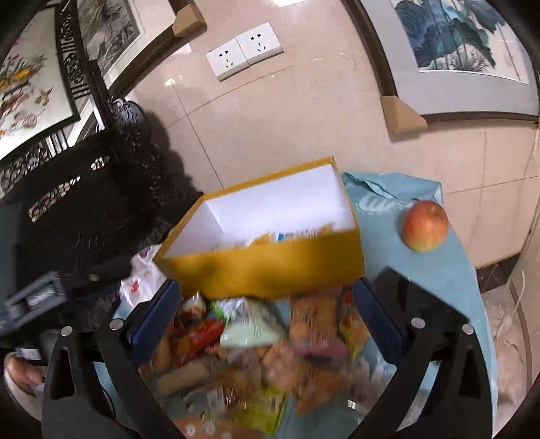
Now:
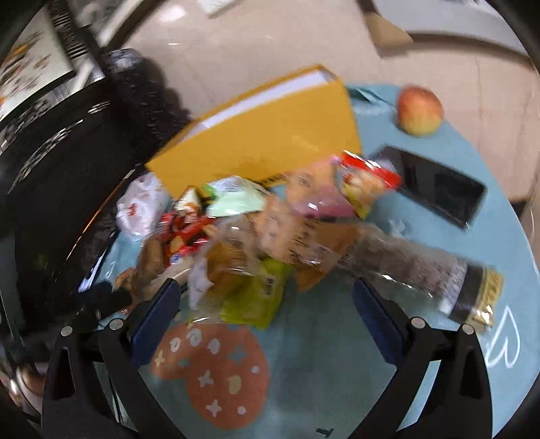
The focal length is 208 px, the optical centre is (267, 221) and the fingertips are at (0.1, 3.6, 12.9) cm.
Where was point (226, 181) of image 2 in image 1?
[235, 306]
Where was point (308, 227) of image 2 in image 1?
[307, 374]
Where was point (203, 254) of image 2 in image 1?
[216, 375]
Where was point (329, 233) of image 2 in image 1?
[324, 380]
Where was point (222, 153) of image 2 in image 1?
[230, 274]
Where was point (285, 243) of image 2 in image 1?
[287, 382]
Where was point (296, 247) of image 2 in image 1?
[296, 386]
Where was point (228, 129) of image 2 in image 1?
[238, 258]
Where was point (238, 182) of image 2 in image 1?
[247, 313]
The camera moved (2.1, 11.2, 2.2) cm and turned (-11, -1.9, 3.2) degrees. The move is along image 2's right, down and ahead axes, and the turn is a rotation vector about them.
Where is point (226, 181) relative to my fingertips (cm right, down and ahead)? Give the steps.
In image 1: (235, 306)
Lens distortion: too large to triangulate
Depth ≈ 25.6 cm
Right of the camera ≈ -5.2 cm
Down from the camera ≈ -5.0 cm
Offset = (right, down, depth) − fingertips = (-5.2, -5.0, 25.6) − (0.1, 3.6, 12.9) = (-5.3, -8.6, 12.7) cm
Between the fingers? no
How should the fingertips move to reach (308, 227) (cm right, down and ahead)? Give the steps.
In image 1: (307, 374)
Lens distortion: too large to triangulate
Depth ≈ 16.6 cm
Right of the camera = (x − centre x) × depth / focal length = (308 − 267) × 16.6 / 208 = 3.3 cm
Down from the camera = (y − centre y) × depth / focal length = (227 − 221) × 16.6 / 208 = 0.5 cm
Offset = (right, down, depth) − fingertips = (3.3, 0.5, 16.6) − (0.1, 3.6, 12.9) = (3.2, -3.1, 3.7) cm
Between the fingers? no
